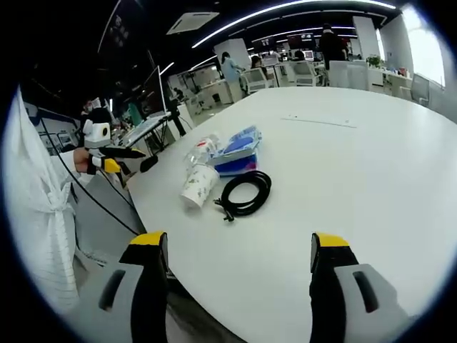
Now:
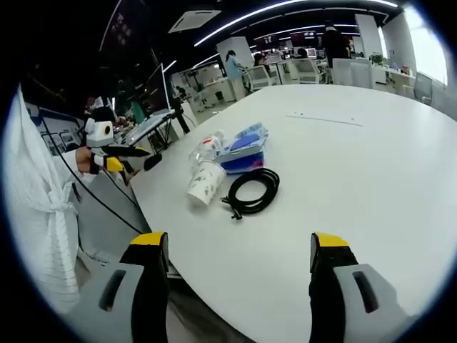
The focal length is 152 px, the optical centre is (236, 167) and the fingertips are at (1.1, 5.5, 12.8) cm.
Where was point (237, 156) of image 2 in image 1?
[231, 159]
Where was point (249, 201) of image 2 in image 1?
[241, 203]
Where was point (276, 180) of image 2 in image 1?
[268, 182]
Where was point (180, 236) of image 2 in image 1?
[175, 237]
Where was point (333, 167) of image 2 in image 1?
[326, 169]
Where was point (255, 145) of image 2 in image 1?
[248, 148]
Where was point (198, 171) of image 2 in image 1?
[192, 173]
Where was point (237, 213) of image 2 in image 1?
[229, 215]
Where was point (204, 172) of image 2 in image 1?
[197, 175]
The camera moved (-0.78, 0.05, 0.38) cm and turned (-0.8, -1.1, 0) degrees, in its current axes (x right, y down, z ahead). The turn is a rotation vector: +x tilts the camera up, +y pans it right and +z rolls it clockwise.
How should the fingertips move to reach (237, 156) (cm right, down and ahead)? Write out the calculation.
In image 1: (231, 159)
Lens distortion: small
Without the rotation = (231, 159) rotated by (0.8, 1.1, 0) degrees = (234, 157)
Disparity in x = 234 - 237 = -3 px, too small to triangulate
Estimated depth ≈ 31.9 cm
Right of the camera ≈ 0.3 cm
Down from the camera ≈ -2.1 cm
Offset = (right, down, depth) - fingertips = (0.3, -2.1, 31.9) - (1.1, 5.5, 12.8) = (-0.8, -7.6, 19.1) cm
Between the fingers? no
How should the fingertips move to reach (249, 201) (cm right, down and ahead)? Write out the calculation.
In image 1: (241, 203)
Lens distortion: small
Without the rotation = (241, 203) rotated by (0.8, 1.1, 0) degrees = (244, 201)
Disparity in x = 244 - 249 = -5 px, too small to triangulate
Estimated depth ≈ 26.7 cm
Right of the camera = (x - centre x) × depth / focal length = (249 - 236) × 26.7 / 152 = 2.3 cm
Down from the camera = (y - centre y) × depth / focal length = (201 - 167) × 26.7 / 152 = 6.0 cm
Offset = (right, down, depth) - fingertips = (2.3, 6.0, 26.7) - (1.1, 5.5, 12.8) = (1.2, 0.5, 13.9) cm
Between the fingers? no
